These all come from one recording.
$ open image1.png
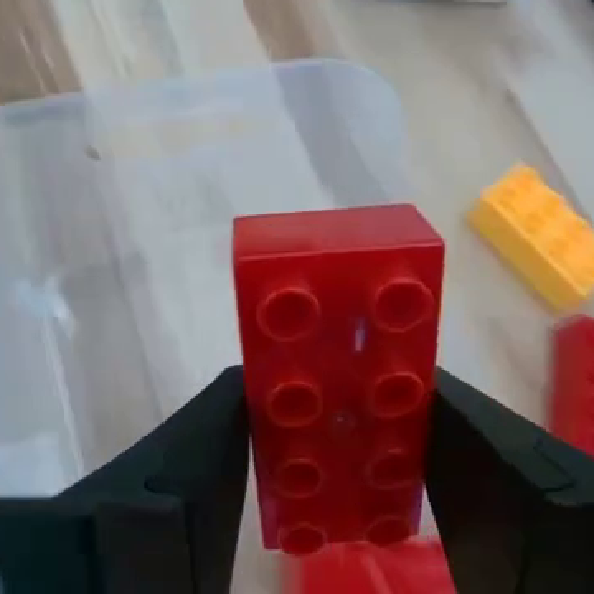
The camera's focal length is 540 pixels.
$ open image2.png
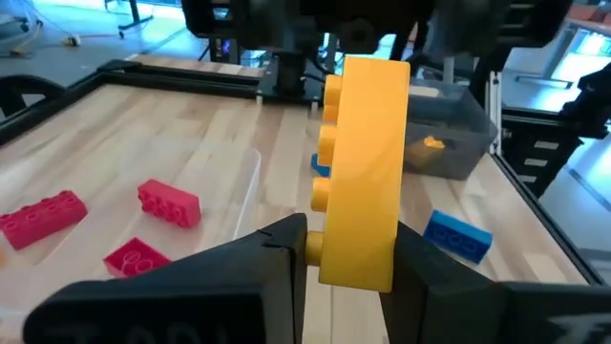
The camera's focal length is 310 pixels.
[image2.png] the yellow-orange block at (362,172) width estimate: 2 centimeters.
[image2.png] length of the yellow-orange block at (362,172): 6 centimeters.
